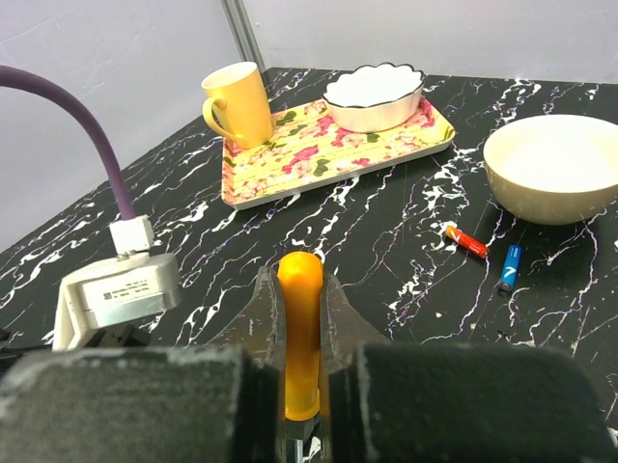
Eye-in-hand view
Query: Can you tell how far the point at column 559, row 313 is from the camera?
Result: 279 millimetres
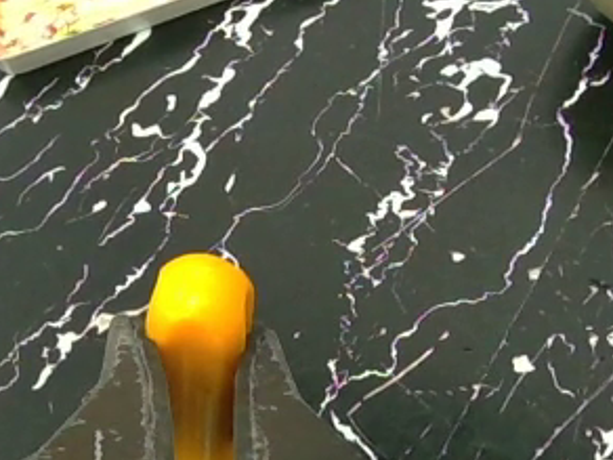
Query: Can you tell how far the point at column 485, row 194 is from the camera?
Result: 315 millimetres
